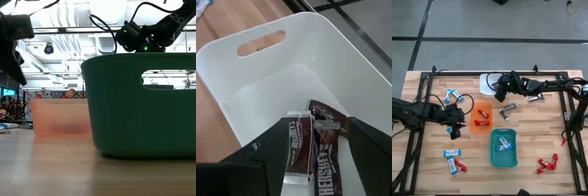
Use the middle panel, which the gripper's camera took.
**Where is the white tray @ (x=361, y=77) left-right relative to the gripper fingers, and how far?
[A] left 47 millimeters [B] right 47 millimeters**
[B] right 47 millimeters

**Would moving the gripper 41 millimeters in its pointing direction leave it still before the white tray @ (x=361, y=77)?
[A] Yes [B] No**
[A] Yes

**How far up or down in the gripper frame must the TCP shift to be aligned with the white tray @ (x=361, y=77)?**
up 10 millimeters

